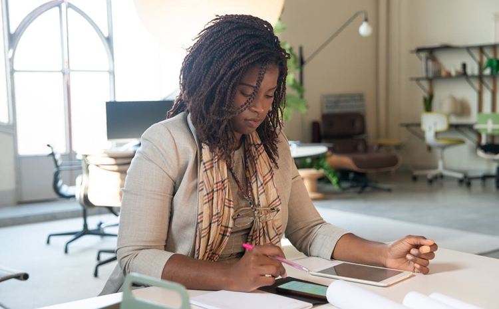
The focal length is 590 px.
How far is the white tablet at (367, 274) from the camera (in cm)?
140.1
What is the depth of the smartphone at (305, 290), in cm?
125.7
